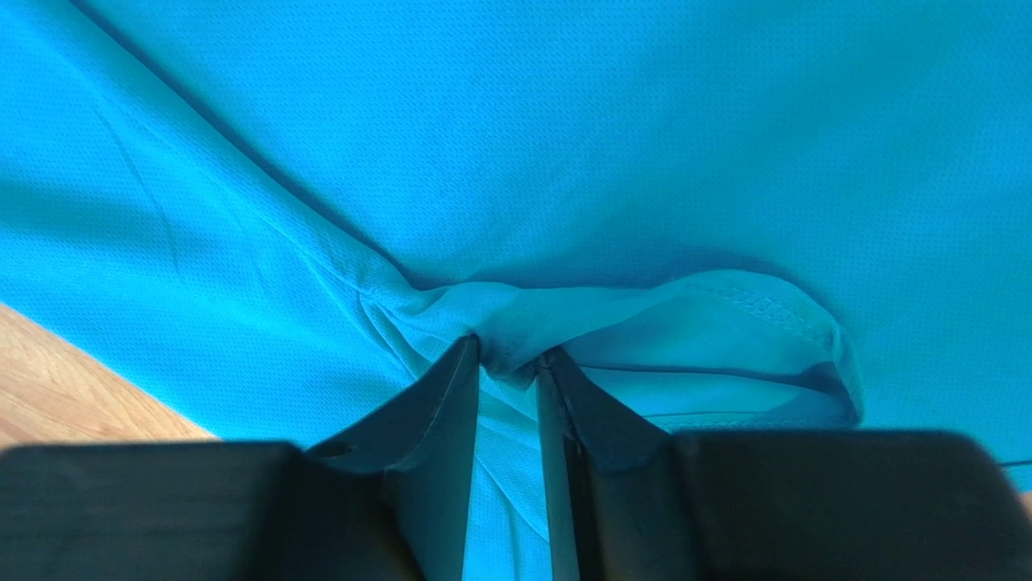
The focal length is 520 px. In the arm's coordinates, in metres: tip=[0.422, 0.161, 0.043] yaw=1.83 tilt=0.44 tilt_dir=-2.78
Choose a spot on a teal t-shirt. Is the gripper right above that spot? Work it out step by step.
Teal t-shirt: pixel (509, 321)
Spot straight below the gripper: (508, 336)
Error right in the image: about 0.001 m
Error up in the image: about 0.004 m
Image right, in the arm's axes = (cos(yaw), sin(yaw)) = (cos(1.83), sin(1.83)) = (-0.256, 0.967)
Image up, in the arm's axes = (-sin(yaw), cos(yaw)) = (-0.967, -0.256)
Move = error right * image right + error up * image up = 0.001 * (-0.256, 0.967) + 0.004 * (-0.967, -0.256) = (-0.004, 0.000) m
New position = tip + move = (0.422, 0.161) + (-0.004, 0.000) = (0.418, 0.161) m
Length of the move = sqrt((-0.004)^2 + 0.000^2) = 0.004 m
Lined up (within 0.02 m)? 0.004 < 0.02, so yes
